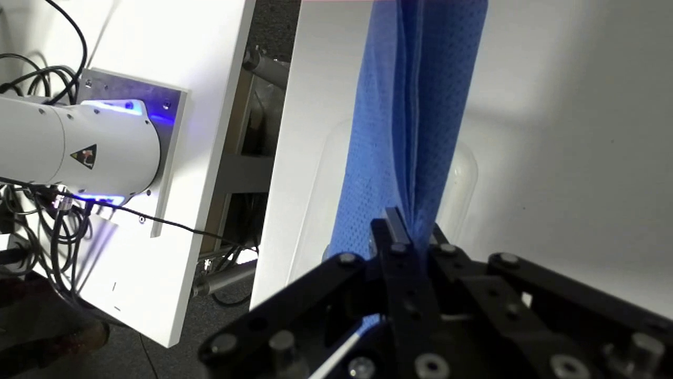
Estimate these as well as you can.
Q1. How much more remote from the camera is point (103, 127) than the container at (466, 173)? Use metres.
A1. 0.232 metres

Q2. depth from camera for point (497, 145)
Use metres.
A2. 0.293 metres

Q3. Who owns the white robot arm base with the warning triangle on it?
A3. I can't tell from the photo.

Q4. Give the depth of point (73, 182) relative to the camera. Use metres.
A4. 0.520 metres

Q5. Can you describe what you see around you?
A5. A blue, textured cloth is at my black gripper, above a white surface with a clear plastic container on it. To the left is another white table with a white robot base lit by blue lights, surrounded by black cables. Dark floor shows between and below the tables.

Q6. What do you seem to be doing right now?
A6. I seem to be handling a blue cloth over a clear plastic container.

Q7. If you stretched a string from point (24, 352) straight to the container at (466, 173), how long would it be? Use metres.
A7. 2.191 metres

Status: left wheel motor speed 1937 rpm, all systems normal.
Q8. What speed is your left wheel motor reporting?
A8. 1937 rpm

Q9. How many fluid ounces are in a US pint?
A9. 16 fluid ounces

